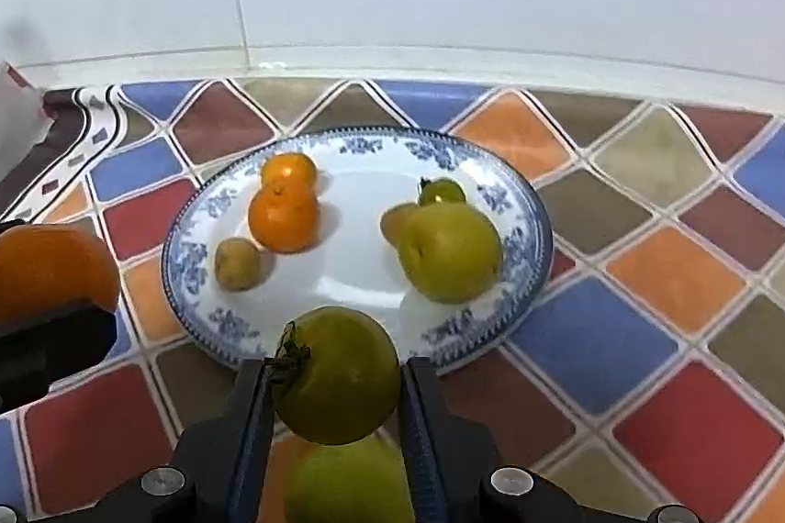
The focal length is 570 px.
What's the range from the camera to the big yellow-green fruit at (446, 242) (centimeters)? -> Around 26.1 centimeters.
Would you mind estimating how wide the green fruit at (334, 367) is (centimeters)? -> My estimate is 2.5 centimeters.
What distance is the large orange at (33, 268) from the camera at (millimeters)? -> About 129 millimeters from the camera.
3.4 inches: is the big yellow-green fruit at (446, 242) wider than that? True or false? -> False
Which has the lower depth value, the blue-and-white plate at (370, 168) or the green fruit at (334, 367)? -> The green fruit, by the look of it.
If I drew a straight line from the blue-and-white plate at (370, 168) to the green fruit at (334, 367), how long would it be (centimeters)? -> The distance is about 28.2 centimeters.
